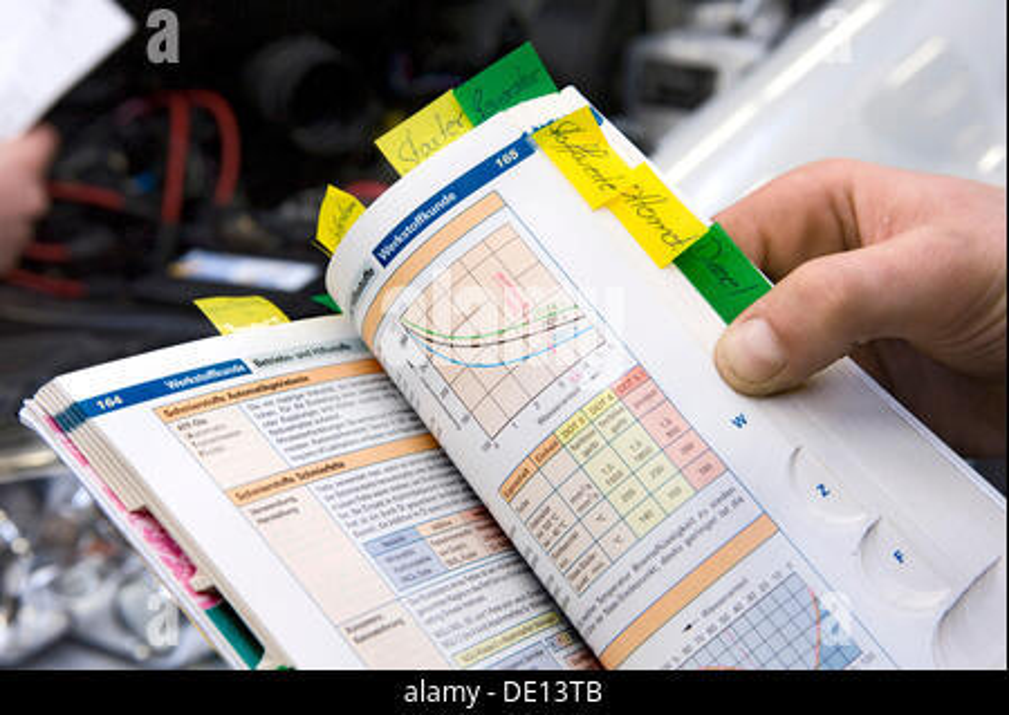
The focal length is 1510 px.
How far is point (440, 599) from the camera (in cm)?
39.9
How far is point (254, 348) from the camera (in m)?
0.43
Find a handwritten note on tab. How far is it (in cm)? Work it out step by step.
Location: (655, 216)
Edge pixels: (626, 182), (684, 249)
Size in the image = sqrt((684 - 626)^2 + (249 - 182)^2) = 89 px
Real size: about 2.4 cm
Distance = focal length * real size / size in the image = 1510 * 2.4 / 89 = 40.7 cm
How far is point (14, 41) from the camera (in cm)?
54.2
